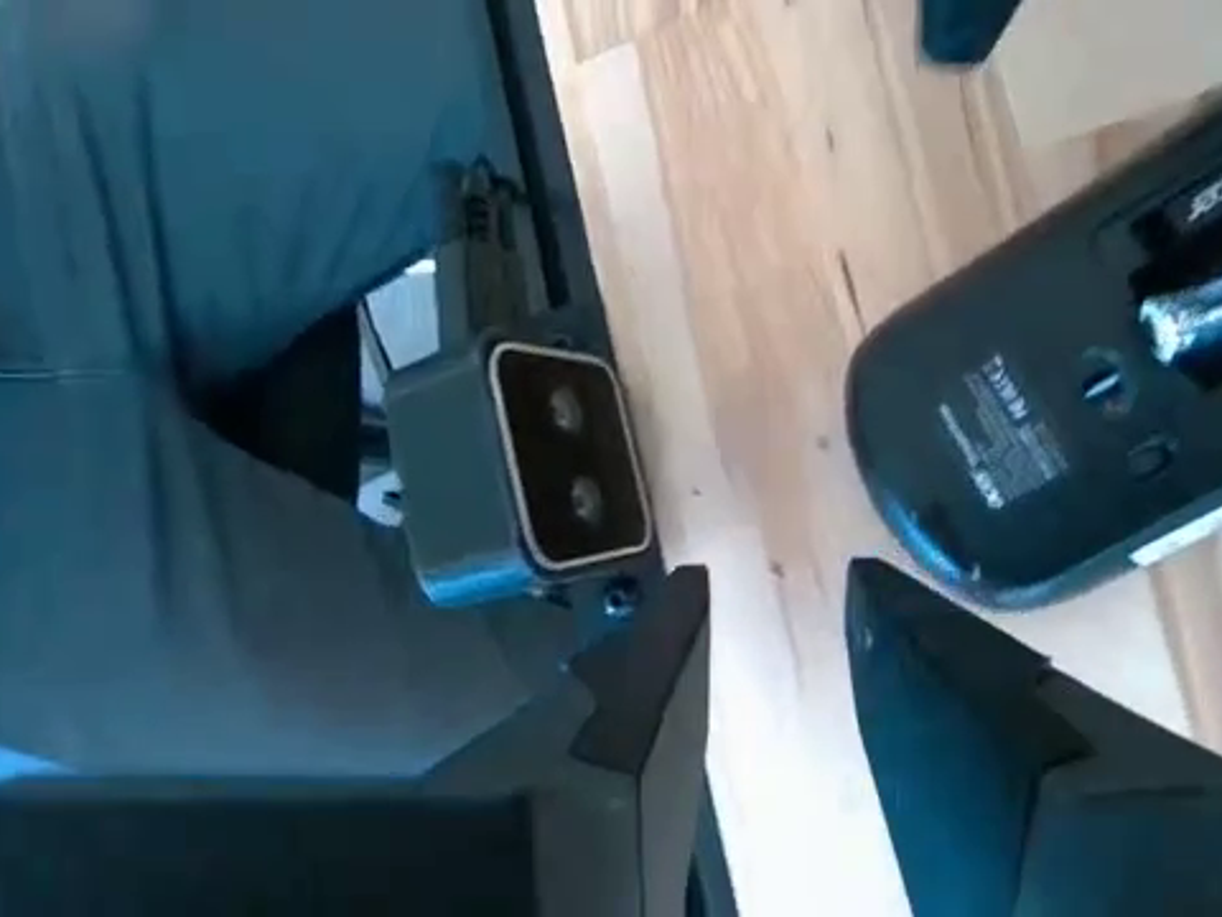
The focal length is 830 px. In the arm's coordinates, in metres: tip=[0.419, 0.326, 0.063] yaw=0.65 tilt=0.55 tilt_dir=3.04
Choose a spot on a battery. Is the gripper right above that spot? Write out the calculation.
Battery: pixel (1200, 319)
Going straight down, the gripper lands at: (890, 557)
Gap right in the image ≈ 0.050 m
Gap up in the image ≈ 0.038 m
Image right, in the arm's axes = (cos(yaw), sin(yaw)) = (cos(0.65), sin(0.65)) = (0.796, 0.605)
Image up, in the arm's axes = (-sin(yaw), cos(yaw)) = (-0.605, 0.796)
Move = gap right × image right + gap up × image up = 0.050 × (0.796, 0.605) + 0.038 × (-0.605, 0.796) = (0.017, 0.060) m
New position = tip + move = (0.419, 0.326) + (0.017, 0.060) = (0.436, 0.386) m
Length of the move = √(0.017² + 0.060²) = 0.062 m
Lined up (within 0.02 m)? 0.062 ≥ 0.02, so no
